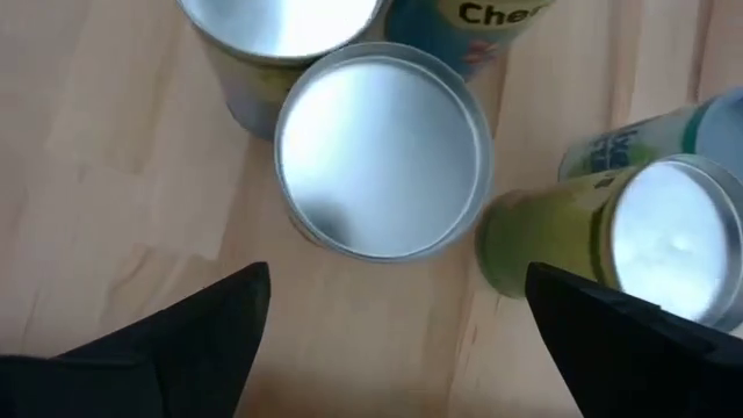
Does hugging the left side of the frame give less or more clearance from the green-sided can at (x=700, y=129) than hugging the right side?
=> More
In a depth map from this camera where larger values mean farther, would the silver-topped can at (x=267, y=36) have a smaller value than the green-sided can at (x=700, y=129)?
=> Yes
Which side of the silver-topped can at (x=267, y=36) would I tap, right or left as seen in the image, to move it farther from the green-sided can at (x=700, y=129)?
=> Right
